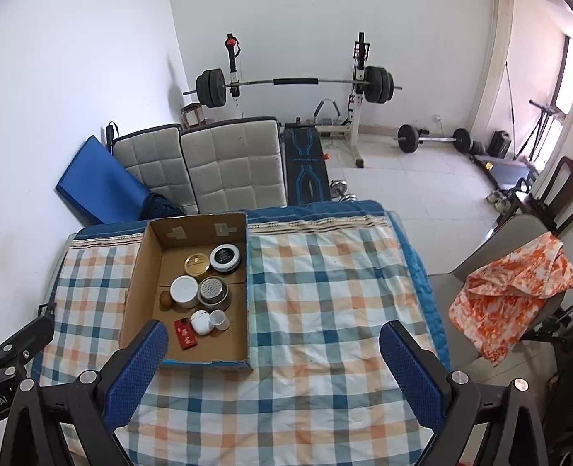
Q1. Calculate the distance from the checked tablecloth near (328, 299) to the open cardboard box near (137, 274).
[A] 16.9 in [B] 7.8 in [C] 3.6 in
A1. [A]

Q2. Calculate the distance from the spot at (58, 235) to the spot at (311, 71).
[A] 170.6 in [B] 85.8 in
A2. [B]

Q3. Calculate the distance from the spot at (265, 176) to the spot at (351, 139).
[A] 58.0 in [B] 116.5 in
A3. [A]

